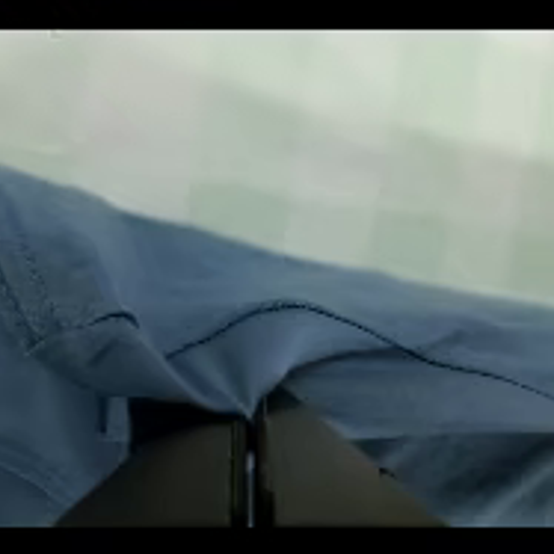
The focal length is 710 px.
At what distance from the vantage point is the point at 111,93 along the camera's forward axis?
22.9cm

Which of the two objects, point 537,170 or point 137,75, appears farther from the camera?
point 537,170

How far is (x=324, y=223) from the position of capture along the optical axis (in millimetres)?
275

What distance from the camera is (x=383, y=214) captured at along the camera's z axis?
0.944ft

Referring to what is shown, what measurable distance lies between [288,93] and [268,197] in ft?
0.126

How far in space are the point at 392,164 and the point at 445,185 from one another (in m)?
0.029

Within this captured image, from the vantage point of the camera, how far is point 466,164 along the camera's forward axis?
30.6 centimetres

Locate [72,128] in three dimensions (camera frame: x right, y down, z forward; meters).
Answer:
(-0.065, -0.047, 0.225)

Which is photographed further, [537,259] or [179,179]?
[537,259]

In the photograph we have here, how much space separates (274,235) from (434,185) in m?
0.078

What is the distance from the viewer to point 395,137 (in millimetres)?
287

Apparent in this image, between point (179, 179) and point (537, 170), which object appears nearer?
point (179, 179)

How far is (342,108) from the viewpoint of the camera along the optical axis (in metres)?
0.272

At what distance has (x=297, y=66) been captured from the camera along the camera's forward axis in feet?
0.854

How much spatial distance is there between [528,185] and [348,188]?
9.9cm

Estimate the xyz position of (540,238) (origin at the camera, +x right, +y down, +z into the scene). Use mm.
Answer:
(122, -18, 334)

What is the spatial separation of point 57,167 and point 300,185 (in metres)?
0.089

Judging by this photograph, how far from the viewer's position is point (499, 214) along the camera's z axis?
31.9cm

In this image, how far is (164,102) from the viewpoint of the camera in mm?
238

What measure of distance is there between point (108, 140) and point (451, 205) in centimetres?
14.9

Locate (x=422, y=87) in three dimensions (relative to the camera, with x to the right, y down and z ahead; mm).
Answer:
(58, -76, 289)
